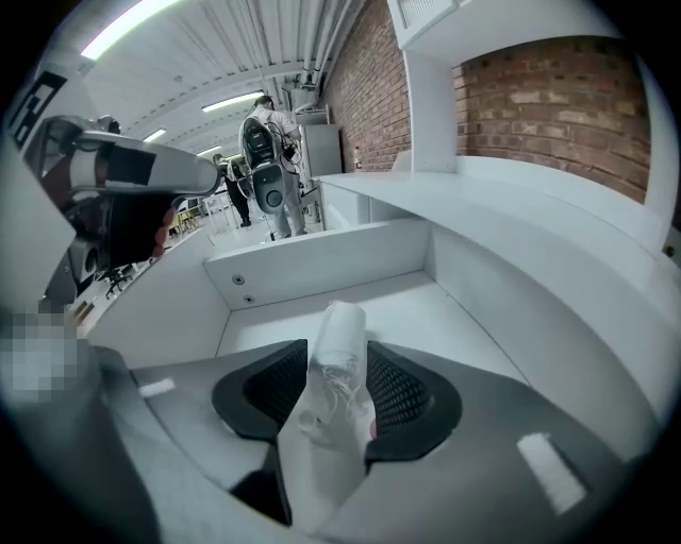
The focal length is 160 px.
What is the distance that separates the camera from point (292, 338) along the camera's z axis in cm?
15.7

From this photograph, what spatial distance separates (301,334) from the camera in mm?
161

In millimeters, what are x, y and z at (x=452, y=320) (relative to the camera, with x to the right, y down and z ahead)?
(126, 59, 150)

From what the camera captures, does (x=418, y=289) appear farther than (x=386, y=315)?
Yes

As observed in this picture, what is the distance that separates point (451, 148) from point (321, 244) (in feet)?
2.504

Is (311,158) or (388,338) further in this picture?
(311,158)

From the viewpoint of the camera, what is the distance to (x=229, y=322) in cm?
17.9

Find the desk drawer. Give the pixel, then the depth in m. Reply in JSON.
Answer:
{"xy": [320, 267], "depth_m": 0.188}

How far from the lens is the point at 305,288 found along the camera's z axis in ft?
0.654

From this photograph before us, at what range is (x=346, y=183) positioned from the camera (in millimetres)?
212

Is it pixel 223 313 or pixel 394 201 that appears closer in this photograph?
pixel 394 201

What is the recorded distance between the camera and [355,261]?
0.195 m

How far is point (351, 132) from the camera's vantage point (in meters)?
1.711

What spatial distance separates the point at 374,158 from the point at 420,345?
68.15 inches

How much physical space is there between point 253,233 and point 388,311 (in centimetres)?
305.6

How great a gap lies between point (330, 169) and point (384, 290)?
2.578 m

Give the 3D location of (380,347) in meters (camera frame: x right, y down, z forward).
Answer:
(0.027, 0.053, 0.096)

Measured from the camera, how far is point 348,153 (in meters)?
2.016
